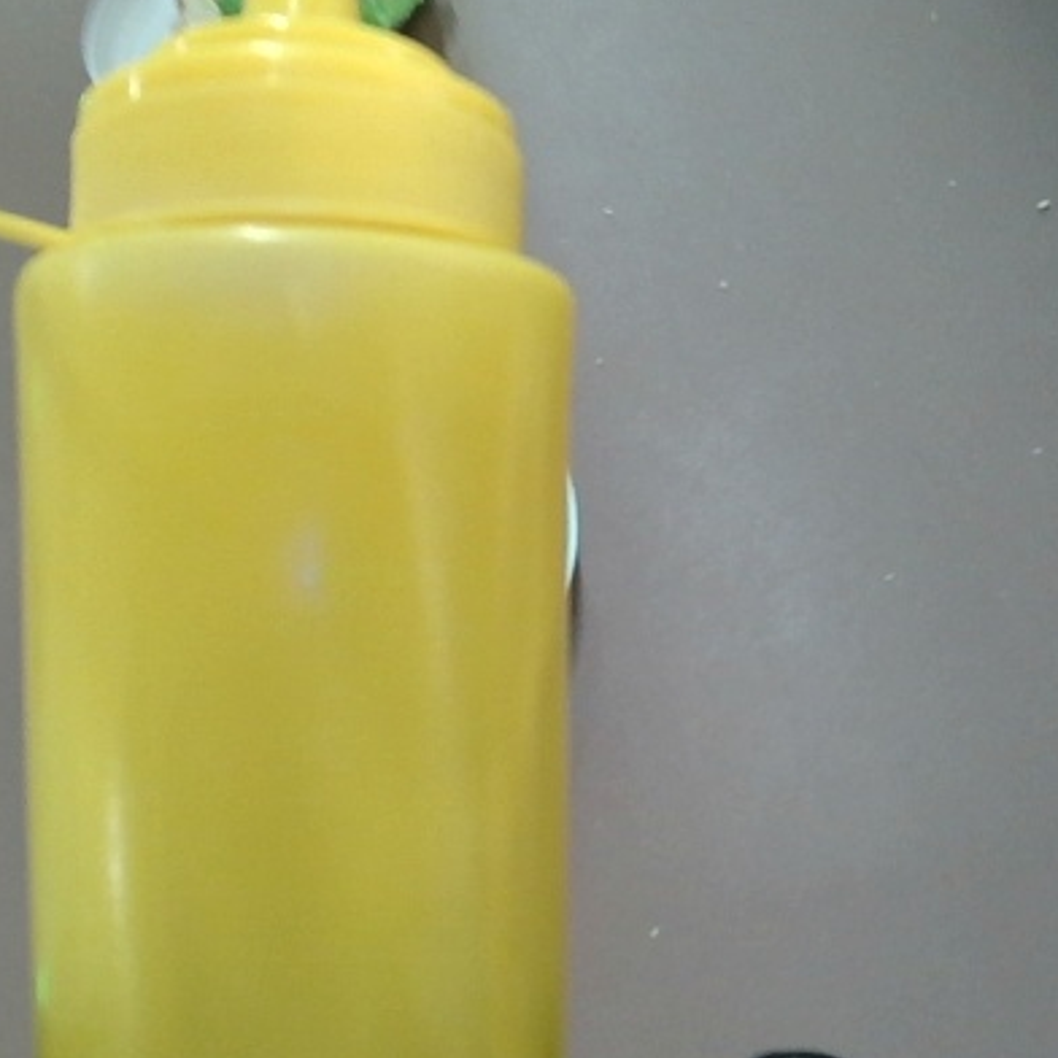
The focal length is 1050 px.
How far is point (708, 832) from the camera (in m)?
0.355
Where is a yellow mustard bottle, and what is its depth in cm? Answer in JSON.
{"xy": [298, 346], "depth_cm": 7.9}
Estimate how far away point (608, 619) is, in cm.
39.5
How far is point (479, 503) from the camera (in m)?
0.086
